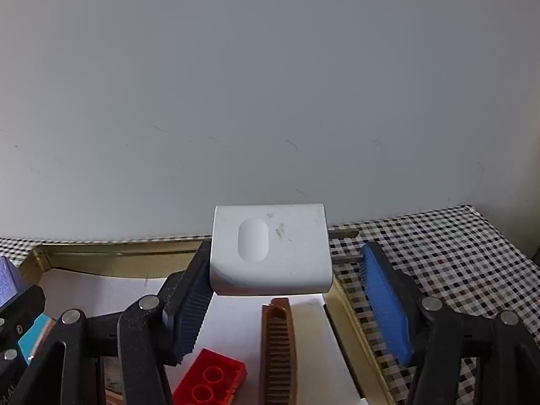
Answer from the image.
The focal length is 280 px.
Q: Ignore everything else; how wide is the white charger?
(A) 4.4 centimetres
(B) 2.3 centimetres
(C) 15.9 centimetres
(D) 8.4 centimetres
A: A
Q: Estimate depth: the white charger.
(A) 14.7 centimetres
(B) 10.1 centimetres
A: B
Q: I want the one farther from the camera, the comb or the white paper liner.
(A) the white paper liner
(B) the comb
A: A
